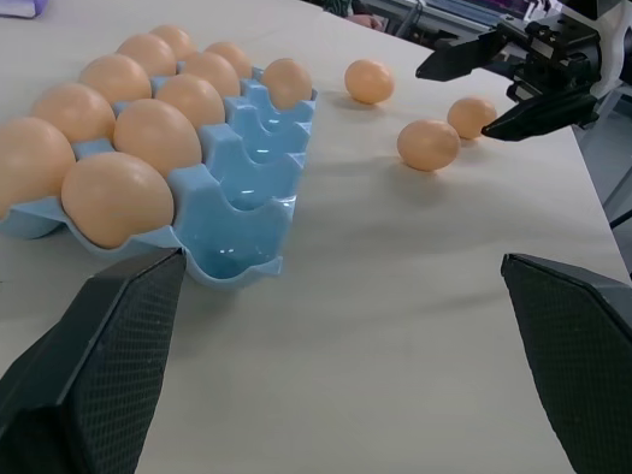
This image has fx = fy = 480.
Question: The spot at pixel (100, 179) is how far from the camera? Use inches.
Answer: 7.8 in

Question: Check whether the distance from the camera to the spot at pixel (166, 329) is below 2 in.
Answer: No

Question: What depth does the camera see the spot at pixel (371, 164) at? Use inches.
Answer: 15.4 in

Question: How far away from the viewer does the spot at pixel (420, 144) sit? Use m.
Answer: 0.373 m

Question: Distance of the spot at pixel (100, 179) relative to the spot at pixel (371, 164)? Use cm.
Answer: 24.0 cm

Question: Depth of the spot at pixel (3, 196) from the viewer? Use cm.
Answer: 19.9 cm

